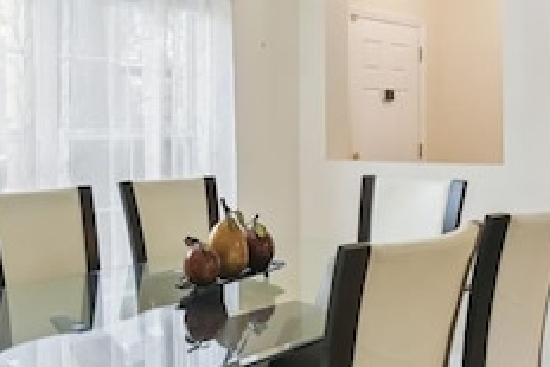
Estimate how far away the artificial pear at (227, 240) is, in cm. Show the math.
Opposite edges: (223, 200), (229, 279)
Real size ≈ 26.2 cm
Size in pixels = √((229 − 223)² + (279 − 200)²) = 79 px
Focal length ≈ 690 px
Depth = focal length × real size / size in pixels = 690 × 26.2 / 79 = 228.8 cm
